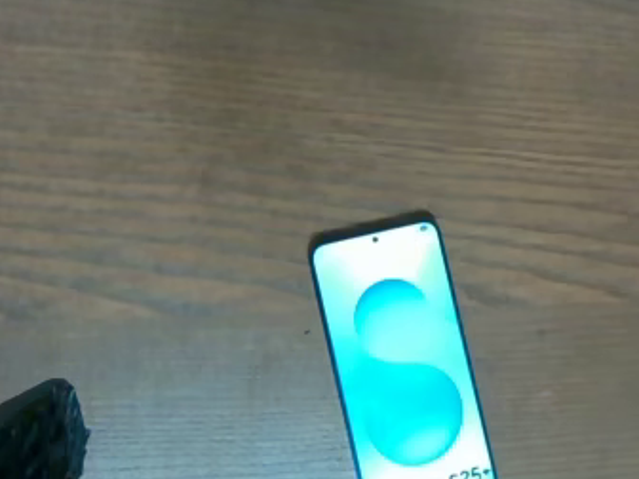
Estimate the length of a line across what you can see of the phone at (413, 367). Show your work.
True size ≈ 7.3 cm
Opposite edges: (338, 384), (468, 355)
Size in the image = sqrt((468 - 338)^2 + (384 - 355)^2) = 133 px
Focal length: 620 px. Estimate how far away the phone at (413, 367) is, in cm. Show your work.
Distance from the camera = focal length * true size / size in the image = 620 * 7.3 / 133 = 34.0 cm
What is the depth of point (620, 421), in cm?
37.2
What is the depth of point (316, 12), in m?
0.36
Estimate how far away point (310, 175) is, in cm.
34.5
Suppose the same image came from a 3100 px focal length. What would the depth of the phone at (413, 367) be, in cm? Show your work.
Distance from the camera = focal length * true size / size in the image = 3100 * 7.3 / 133 = 170.2 cm
